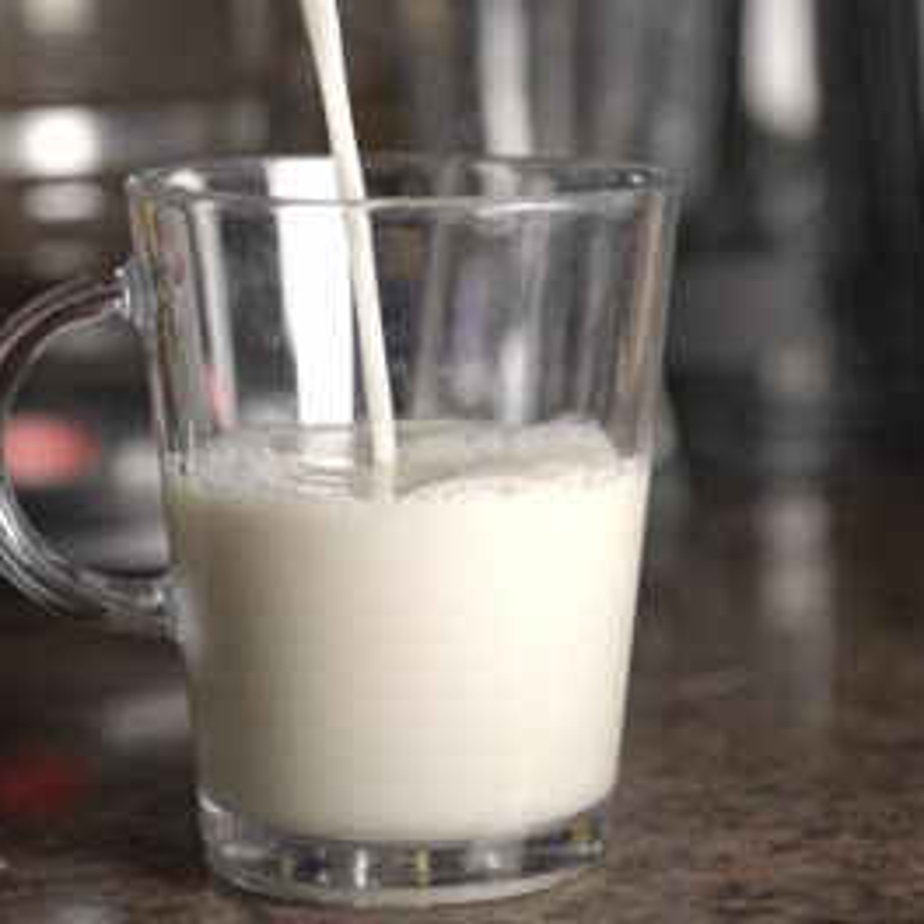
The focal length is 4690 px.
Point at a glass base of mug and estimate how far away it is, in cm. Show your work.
Position in the image: (400, 862)
Endpoints: (208, 862), (596, 862)
Size in the image = 596 - 208 = 388 px
Actual size ≈ 5.7 cm
Depth = focal length × actual size / size in the image = 4690 × 5.7 / 388 = 68.9 cm
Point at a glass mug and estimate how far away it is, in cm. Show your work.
Position in the image: (344, 565)
Endpoints: (365, 166), (407, 901)
Size in the image = √((407 - 365)² + (901 - 166)²) = 736 px
Actual size ≈ 10.7 cm
Depth = focal length × actual size / size in the image = 4690 × 10.7 / 736 = 68.2 cm
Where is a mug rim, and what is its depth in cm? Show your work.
Position in the image: (407, 159)
Endpoints: (127, 187), (673, 180)
Size in the image = √((673 - 127)² + (187 - 180)²) = 546 px
Actual size ≈ 8.0 cm
Depth = focal length × actual size / size in the image = 4690 × 8.0 / 546 = 68.7 cm
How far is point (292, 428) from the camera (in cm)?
68.2
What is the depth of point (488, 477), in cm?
67.4
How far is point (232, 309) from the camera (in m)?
0.685
